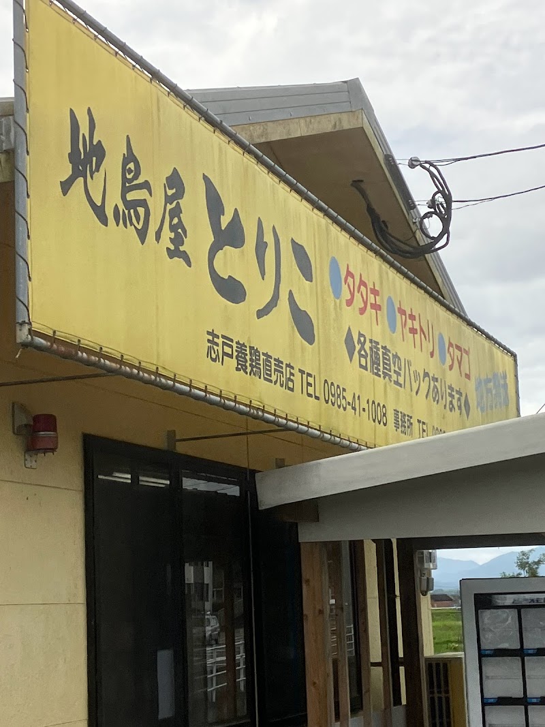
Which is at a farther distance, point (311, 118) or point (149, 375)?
point (311, 118)

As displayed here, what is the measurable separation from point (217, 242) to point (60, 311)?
1833 mm

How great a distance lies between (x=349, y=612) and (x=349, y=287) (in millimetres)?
5052

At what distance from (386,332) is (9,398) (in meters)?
4.21

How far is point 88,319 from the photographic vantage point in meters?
5.04

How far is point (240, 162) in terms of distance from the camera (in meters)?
7.00

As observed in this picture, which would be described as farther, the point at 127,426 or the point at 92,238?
the point at 127,426

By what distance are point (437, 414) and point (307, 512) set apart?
4.17 m

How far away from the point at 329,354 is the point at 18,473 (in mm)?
2819

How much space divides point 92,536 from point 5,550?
91cm

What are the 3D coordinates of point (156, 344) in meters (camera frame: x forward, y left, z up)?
(5.66, 0.65, 0.11)

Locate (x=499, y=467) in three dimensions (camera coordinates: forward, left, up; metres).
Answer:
(6.63, -1.49, -0.68)

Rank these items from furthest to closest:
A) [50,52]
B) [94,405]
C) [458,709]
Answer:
[458,709] > [94,405] > [50,52]

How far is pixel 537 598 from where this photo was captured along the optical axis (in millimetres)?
6770

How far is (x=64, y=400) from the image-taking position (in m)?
7.06

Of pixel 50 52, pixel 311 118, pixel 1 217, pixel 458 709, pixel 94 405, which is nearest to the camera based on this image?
pixel 50 52

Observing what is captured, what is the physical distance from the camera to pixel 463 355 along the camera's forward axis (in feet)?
40.3

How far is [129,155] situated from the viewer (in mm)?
5547

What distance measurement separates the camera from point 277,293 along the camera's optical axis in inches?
288

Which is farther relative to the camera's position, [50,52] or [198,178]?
[198,178]

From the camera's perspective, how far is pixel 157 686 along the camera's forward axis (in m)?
7.76

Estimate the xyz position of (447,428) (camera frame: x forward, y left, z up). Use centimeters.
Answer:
(1152, -199, -74)

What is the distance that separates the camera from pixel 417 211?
39.9 feet
